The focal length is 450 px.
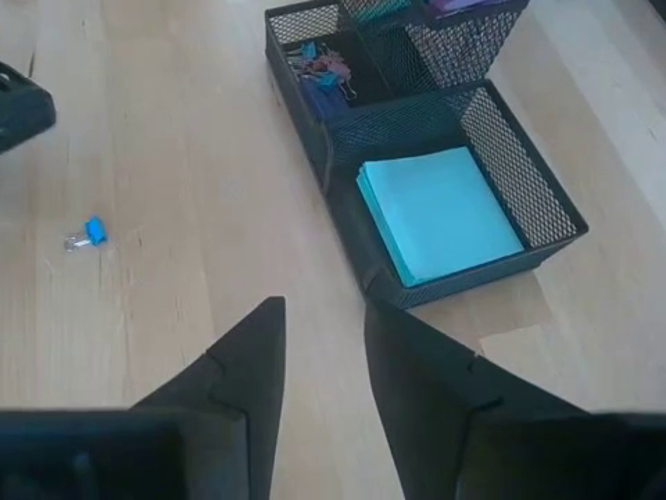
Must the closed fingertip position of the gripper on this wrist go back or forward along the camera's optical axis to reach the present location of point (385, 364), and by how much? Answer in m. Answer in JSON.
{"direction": "back", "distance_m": 0.019}

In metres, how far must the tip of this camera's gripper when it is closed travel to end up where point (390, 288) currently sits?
0.132

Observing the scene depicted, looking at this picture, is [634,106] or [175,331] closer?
[175,331]

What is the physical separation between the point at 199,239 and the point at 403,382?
0.197 metres

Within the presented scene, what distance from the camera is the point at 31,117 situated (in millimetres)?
186

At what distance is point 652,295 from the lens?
274mm

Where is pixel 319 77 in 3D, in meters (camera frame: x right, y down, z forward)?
(-0.010, -0.117, 0.305)

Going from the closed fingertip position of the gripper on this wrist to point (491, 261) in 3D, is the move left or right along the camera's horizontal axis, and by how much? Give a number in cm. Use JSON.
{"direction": "right", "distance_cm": 8.1}

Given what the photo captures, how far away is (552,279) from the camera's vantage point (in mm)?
270

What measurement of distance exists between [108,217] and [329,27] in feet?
0.649

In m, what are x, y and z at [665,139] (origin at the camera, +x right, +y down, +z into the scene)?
(0.221, -0.074, 0.322)

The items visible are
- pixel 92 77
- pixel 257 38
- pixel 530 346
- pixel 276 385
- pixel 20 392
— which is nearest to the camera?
pixel 276 385

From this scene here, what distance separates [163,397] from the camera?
0.058 m

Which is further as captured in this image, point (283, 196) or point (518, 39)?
point (518, 39)

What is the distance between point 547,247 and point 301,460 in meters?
0.163

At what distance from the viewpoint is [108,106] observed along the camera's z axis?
0.285 meters

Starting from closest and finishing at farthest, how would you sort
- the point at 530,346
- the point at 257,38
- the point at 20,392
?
the point at 20,392, the point at 530,346, the point at 257,38

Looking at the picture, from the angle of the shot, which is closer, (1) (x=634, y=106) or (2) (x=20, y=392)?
(2) (x=20, y=392)

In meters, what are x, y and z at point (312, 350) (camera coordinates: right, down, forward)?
(-0.011, 0.053, 0.237)

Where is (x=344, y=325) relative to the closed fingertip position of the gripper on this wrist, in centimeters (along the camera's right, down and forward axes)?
(0.6, 2.2, 13.5)

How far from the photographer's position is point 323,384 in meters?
0.231

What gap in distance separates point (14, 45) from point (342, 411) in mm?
332

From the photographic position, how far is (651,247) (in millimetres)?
286

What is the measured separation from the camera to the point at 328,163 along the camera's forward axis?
25.7cm

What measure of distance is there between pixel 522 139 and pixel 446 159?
45mm

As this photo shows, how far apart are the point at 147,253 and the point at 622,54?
365 millimetres

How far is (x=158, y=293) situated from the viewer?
0.784ft
